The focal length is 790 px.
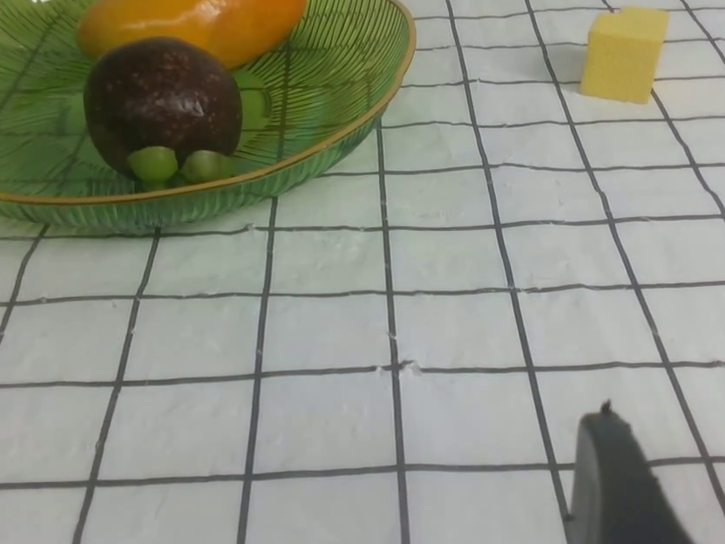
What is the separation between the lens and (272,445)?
0.842ft

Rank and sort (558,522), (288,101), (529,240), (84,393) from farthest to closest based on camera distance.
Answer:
(288,101) > (529,240) > (84,393) > (558,522)

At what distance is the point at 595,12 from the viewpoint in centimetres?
46.3

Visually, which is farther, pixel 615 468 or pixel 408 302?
pixel 408 302

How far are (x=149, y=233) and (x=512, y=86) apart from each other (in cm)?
19.9

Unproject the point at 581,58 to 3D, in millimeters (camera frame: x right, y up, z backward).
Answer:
(118, 115, -425)

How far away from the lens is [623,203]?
0.336m

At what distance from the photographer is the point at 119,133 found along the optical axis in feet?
1.056

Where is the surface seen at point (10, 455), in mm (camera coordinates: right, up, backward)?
(-113, -59, -258)

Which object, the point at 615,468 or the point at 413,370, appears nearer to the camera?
the point at 615,468

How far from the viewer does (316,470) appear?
249 millimetres

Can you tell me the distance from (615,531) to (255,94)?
0.365 metres

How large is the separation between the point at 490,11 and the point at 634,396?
284 millimetres

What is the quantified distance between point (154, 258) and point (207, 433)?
92mm

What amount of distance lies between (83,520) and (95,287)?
0.335 ft

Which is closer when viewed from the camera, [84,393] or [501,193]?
[84,393]

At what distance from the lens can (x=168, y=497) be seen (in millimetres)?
245

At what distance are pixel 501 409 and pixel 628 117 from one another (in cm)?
19.0

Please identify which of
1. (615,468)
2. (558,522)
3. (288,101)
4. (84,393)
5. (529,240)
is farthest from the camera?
(288,101)

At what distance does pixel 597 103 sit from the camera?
39.4cm

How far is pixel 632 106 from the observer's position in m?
0.390

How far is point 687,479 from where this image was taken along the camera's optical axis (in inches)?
9.44

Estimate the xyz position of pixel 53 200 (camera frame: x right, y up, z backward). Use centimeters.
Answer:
(-11.5, 2.6, -29.8)
